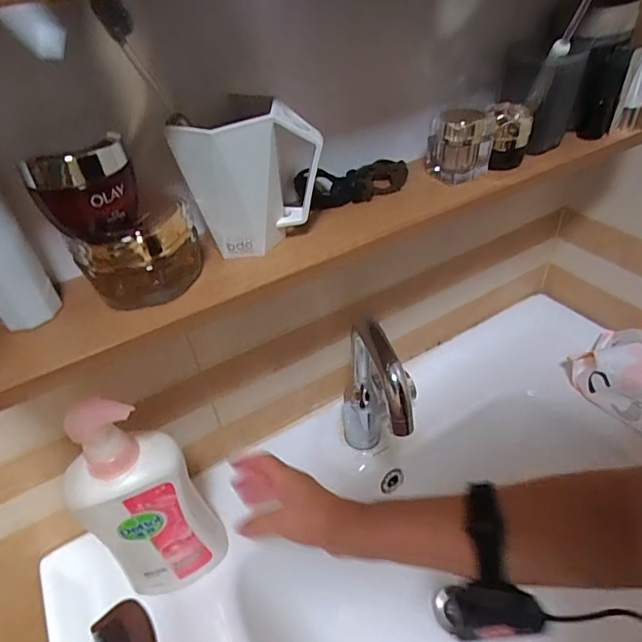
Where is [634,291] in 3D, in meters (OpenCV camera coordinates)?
(0.451, -0.043, 0.673)

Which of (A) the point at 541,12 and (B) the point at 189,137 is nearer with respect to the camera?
(B) the point at 189,137

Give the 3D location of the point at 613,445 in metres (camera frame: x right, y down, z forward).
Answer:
(0.388, 0.165, 0.621)

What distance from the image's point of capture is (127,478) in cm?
38.4

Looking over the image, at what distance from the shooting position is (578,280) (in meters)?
0.730

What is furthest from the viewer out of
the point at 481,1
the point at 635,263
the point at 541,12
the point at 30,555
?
the point at 635,263

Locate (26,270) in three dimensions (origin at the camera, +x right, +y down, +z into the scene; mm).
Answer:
(-195, -33, 309)

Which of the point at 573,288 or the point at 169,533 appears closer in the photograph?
the point at 169,533

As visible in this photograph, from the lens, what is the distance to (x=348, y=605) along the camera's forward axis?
0.583m

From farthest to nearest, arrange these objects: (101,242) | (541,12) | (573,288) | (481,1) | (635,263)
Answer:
(573,288) → (635,263) → (541,12) → (481,1) → (101,242)

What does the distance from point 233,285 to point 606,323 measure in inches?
24.68

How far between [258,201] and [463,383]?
466 millimetres

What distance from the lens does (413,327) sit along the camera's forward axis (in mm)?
687

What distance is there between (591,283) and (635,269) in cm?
6.5

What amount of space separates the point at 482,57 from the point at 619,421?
498 mm

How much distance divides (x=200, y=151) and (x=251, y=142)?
3.5 cm

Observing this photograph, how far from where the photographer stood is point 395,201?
1.410ft

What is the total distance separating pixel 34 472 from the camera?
47.7 cm

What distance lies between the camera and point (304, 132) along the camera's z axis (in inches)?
13.08

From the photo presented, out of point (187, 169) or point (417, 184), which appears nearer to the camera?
point (187, 169)

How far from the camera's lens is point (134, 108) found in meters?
0.327

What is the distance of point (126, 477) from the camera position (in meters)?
0.384

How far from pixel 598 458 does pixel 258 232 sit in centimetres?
54.9
